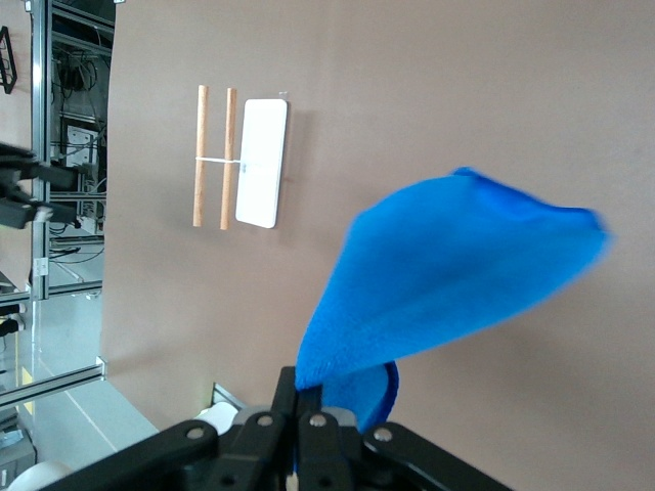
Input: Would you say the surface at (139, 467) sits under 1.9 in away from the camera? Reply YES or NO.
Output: NO
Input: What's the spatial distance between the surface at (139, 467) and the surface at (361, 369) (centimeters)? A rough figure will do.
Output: 9 cm
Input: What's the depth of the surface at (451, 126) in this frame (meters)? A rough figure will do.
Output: 0.55 m
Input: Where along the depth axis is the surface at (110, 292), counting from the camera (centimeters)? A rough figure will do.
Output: 124 cm
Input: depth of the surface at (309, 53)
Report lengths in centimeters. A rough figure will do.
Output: 69 cm
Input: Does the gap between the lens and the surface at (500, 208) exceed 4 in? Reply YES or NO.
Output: YES
